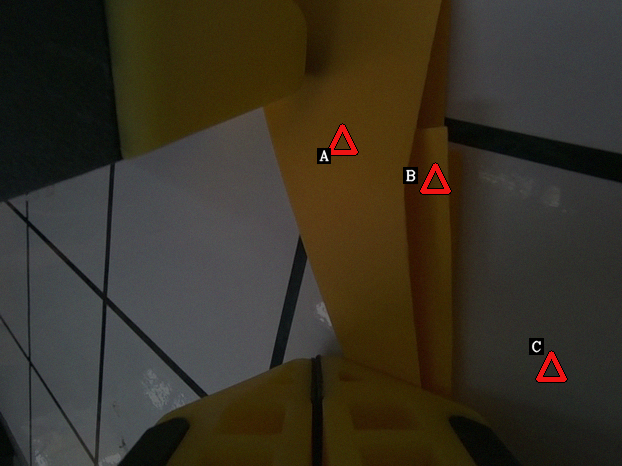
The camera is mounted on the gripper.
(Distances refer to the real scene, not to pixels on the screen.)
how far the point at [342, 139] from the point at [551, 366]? Around 5.7 cm.
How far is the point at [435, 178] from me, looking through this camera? Looks like 6.9 cm.
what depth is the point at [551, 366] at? It's 6.5 cm away.
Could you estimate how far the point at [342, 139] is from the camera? It's roughly 8.0 cm from the lens.
